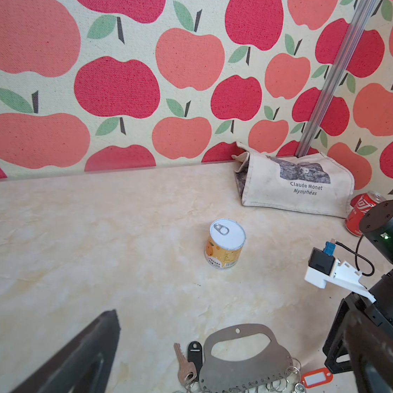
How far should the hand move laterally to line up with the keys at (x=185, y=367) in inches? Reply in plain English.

Roughly 2.4in left for the keys at (x=185, y=367).

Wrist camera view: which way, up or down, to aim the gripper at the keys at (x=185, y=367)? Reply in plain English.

Down.

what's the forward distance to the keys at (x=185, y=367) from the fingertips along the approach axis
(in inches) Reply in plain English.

That'd be 5.3in.

